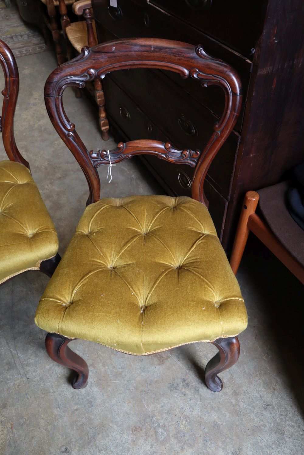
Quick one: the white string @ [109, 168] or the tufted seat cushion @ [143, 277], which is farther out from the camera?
the white string
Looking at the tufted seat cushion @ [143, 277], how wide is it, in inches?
15.8 in
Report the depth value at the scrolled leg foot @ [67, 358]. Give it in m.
1.273 m
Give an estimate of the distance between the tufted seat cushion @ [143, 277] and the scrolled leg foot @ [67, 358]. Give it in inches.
11.7 in
